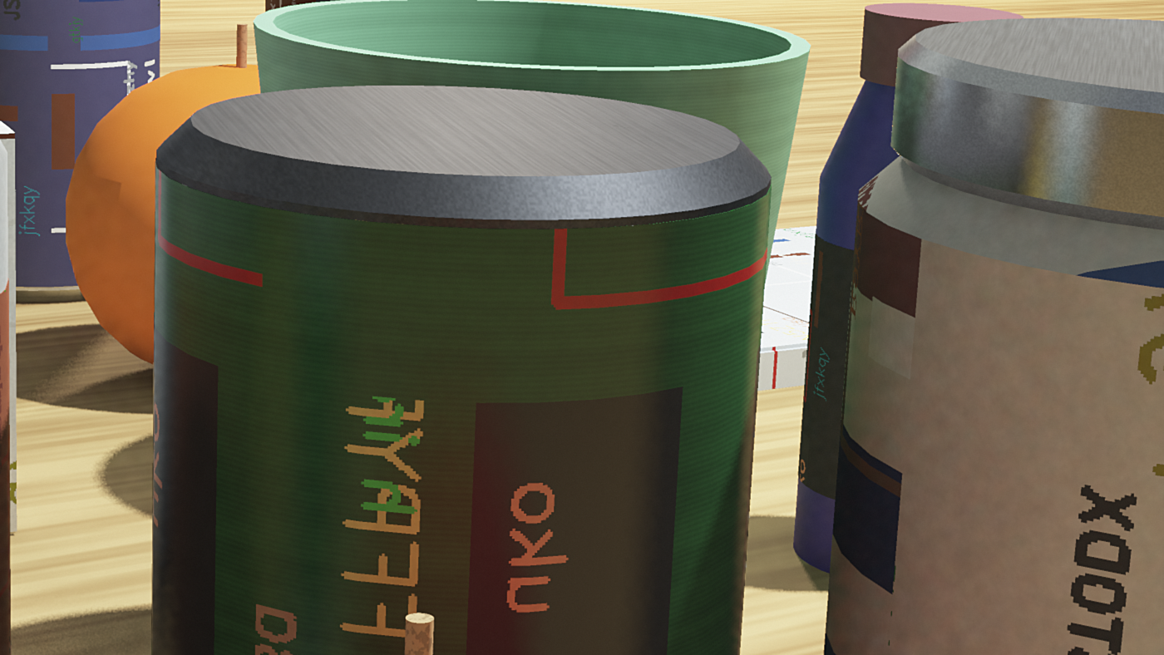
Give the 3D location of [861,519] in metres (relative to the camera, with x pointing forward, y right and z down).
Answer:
(0.302, 0.034, 0.023)

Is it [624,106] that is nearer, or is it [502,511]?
[502,511]

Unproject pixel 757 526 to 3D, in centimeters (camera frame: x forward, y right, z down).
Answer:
(51.1, 3.6, 4.1)

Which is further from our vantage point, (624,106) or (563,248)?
(624,106)

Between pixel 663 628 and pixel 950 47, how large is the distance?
0.252 feet

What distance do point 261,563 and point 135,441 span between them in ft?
0.897

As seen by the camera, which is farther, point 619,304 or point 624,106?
point 624,106

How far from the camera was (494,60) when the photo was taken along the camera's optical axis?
43.4cm

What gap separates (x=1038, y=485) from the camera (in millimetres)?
277

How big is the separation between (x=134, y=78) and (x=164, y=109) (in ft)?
0.339

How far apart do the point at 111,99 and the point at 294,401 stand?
0.404 m

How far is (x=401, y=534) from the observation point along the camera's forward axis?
0.276 meters

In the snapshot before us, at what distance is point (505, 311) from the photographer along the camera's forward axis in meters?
0.270

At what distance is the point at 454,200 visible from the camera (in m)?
0.268

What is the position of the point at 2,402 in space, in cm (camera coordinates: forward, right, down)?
(29.1, -6.7, 0.9)

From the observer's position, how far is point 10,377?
1.561 ft

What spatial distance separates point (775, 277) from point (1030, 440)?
1.376 feet

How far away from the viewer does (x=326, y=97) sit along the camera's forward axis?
1.046 ft

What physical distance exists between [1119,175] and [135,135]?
34.0cm

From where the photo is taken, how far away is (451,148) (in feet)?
0.939

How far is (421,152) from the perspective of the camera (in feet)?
0.927
